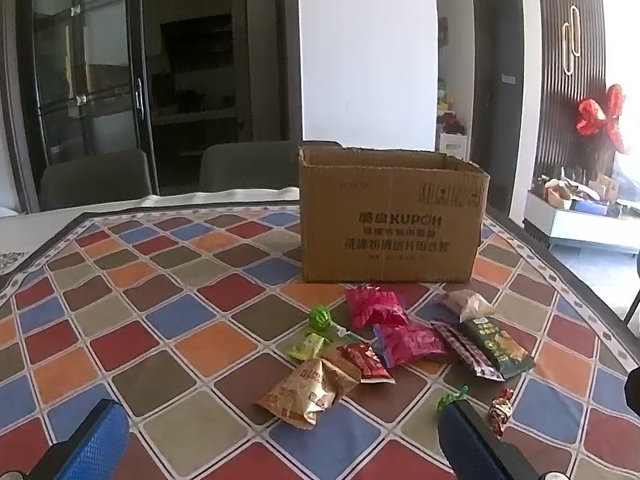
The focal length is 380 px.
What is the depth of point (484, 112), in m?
2.976
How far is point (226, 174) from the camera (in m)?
0.901
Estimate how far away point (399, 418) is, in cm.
28.7
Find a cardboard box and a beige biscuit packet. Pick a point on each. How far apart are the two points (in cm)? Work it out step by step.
Cardboard box: at (380, 215), depth ≈ 42.3 cm
Beige biscuit packet: at (316, 383), depth ≈ 28.0 cm
Difference in the image plane ≈ 18.4 cm
Depth difference = 42.3 - 28.0 = 14.3 cm
Distance = √(difference in the image plane² + depth difference²) = √(18.4² + 14.3²) = 23.3 cm
